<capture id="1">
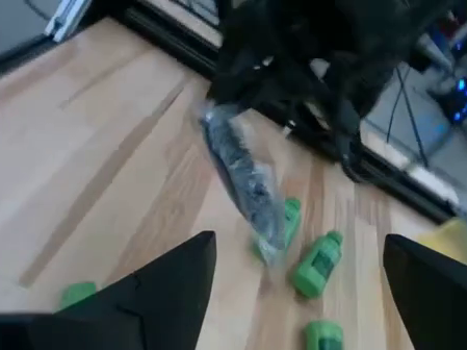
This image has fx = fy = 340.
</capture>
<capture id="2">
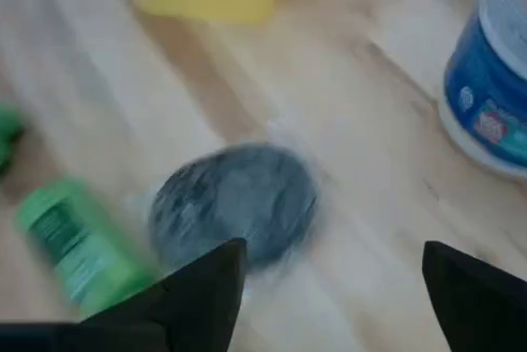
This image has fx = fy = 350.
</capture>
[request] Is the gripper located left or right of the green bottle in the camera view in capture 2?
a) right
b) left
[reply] a)
